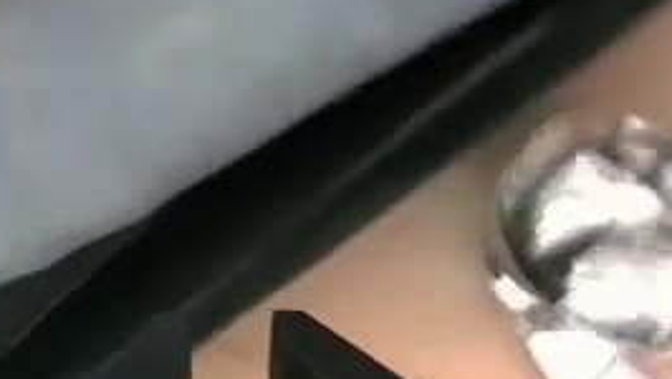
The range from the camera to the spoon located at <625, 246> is seventeen centimetres.
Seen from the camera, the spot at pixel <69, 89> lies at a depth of sixteen centimetres.
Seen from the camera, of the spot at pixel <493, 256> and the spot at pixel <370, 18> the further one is the spot at pixel <493, 256>.
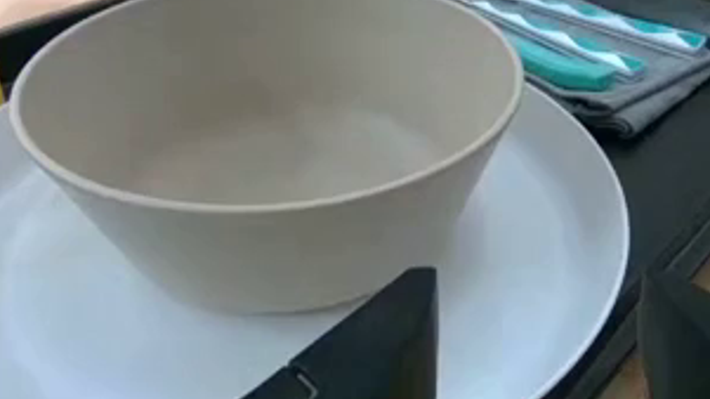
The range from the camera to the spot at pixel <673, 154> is thirty-four centimetres.
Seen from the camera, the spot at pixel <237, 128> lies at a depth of thirty-four centimetres.
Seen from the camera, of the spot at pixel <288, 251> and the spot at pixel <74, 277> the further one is the spot at pixel <74, 277>.
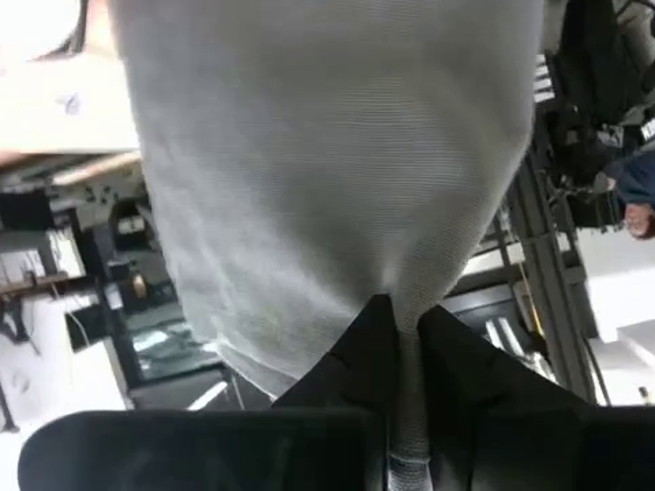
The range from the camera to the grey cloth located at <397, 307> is ten centimetres.
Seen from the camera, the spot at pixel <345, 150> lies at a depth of twelve centimetres.
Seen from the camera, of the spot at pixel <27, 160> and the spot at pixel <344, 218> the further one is the spot at pixel <27, 160>.
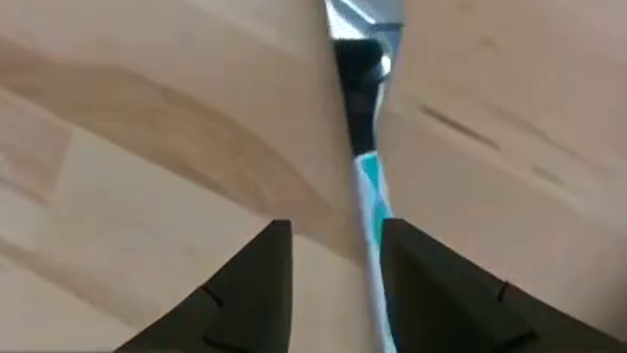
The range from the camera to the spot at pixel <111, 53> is thirteen centimetres.
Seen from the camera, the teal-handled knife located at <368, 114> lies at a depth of thirteen centimetres.
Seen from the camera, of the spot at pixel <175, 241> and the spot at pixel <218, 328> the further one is the spot at pixel <175, 241>.
